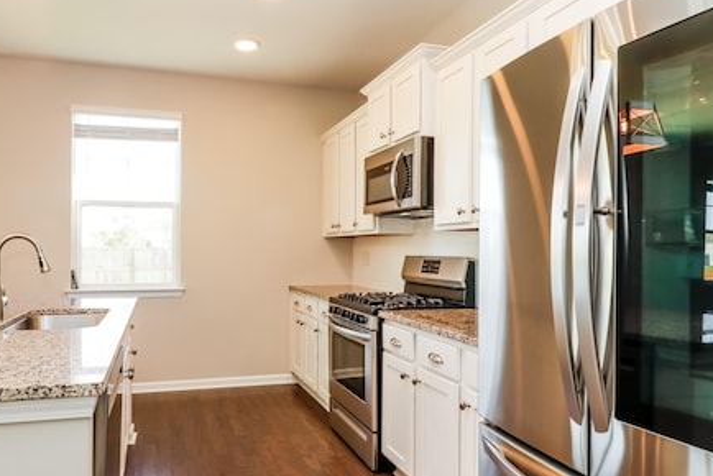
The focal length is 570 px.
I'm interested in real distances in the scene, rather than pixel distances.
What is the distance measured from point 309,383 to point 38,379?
3.18 meters

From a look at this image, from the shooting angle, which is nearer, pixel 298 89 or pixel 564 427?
pixel 564 427

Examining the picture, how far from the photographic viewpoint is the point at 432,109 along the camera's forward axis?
3163mm

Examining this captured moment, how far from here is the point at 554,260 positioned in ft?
4.56

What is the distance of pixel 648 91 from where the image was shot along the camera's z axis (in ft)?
3.91

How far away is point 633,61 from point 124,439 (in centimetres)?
274

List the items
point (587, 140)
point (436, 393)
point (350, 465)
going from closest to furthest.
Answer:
point (587, 140) → point (436, 393) → point (350, 465)

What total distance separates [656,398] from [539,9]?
5.46 feet

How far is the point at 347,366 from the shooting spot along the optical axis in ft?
11.4

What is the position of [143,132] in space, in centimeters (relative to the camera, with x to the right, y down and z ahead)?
(-179, -89, 475)

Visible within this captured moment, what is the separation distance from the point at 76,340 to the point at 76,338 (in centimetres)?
4

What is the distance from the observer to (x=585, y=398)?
1.34m

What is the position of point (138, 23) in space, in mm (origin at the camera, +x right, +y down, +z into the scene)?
(-1427, -1406, 3686)

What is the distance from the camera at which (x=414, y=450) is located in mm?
2697

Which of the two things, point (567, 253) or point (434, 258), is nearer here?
point (567, 253)

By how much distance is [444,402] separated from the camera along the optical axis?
2431 mm

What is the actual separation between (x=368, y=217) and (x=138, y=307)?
212cm

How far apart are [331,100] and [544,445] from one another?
4222 mm

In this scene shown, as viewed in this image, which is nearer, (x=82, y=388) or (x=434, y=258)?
(x=82, y=388)

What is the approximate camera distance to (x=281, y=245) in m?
5.10

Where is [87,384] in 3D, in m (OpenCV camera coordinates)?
(-0.64, 0.35, 1.36)

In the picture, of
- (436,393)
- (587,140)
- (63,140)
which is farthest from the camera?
(63,140)

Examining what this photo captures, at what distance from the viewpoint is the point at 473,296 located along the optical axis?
10.7 feet
